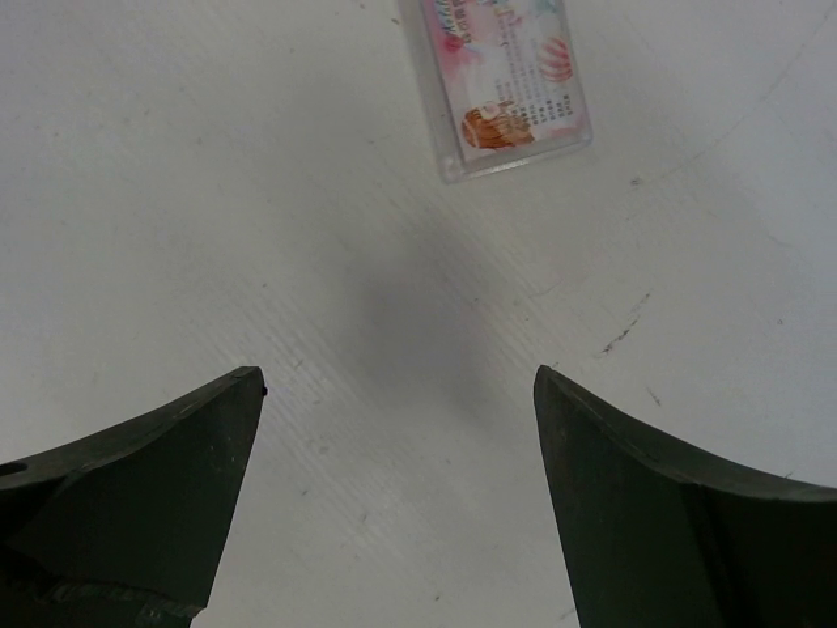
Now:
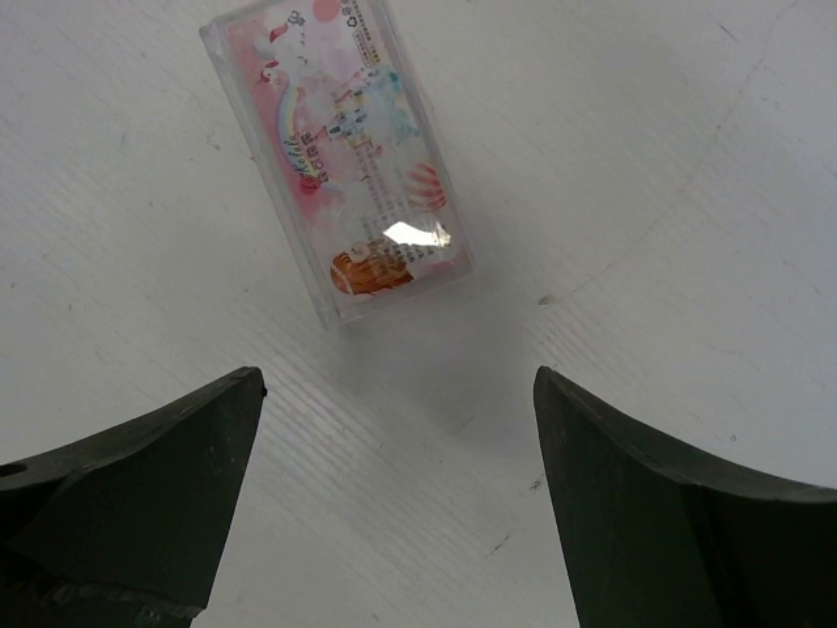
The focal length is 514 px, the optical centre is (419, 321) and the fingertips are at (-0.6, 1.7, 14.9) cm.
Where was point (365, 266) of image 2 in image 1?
[493, 123]
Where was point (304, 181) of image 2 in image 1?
[448, 39]
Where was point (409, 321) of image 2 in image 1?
[518, 186]
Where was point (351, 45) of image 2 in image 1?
out of view
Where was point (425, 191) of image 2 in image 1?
[555, 63]
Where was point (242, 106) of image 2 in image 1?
out of view
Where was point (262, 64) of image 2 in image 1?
out of view
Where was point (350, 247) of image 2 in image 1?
[482, 104]
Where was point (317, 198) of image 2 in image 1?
[458, 56]
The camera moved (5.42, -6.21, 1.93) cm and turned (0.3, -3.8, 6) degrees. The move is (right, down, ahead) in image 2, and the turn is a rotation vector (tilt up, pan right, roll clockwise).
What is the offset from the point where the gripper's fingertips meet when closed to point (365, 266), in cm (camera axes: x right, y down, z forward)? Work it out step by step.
Match in image 1: (493, 123)
Lens distortion: small
With the camera's turn undone = (493, 123) rotated by (-0.3, 3.8, -6) degrees = (507, 116)
Disparity in y = 116 − 266 = -150 px
Pixels from centre = 116 − 321 = -205 px
Depth = (focal length × move down − pixels from centre × move ahead) / disparity = (514 × (-6.21) − (-205) × 1.93) / (-150) = (-3191.94 − (-395.65)) / (-150) = -2796.29 / (-150) = 18.6 cm
Right of the camera = (x − centre x) × depth / focal length = (365 − 419) × 18.6 / 514 = -2.0 cm
Down from the camera = (y − centre y) × depth / focal length = (266 − 321) × 18.6 / 514 = -2.0 cm
From the fingertips = (right, down, depth) − fingertips = (-2.0, -2.0, 18.6) − (-0.6, 1.7, 14.9) = (-1.4, -3.7, 3.7) cm
Is that point where the fingertips would close? no
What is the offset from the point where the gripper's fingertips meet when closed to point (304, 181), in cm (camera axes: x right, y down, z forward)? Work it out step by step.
Match in image 1: (448, 39)
Lens distortion: small
With the camera's turn undone = (448, 39) rotated by (-0.3, 3.8, -6) degrees = (453, 38)
Disparity in x = 453 − 304 = 149 px
Pixels from centre = 453 − 419 = 34 px
Depth = (focal length × move right − pixels from centre × move ahead) / disparity = (514 × 5.42 − 34 × 1.93) / 149 = (2785.88 − 65.62) / 149 = 2720.26 / 149 = 18.3 cm
Right of the camera = (x − centre x) × depth / focal length = (304 − 419) × 18.3 / 514 = -4.1 cm
Down from the camera = (y − centre y) × depth / focal length = (181 − 321) × 18.3 / 514 = -5.0 cm
From the fingertips = (right, down, depth) − fingertips = (-4.1, -5.0, 18.3) − (-0.6, 1.7, 14.9) = (-3.5, -6.7, 3.4) cm
Is that point where the fingertips would close? no
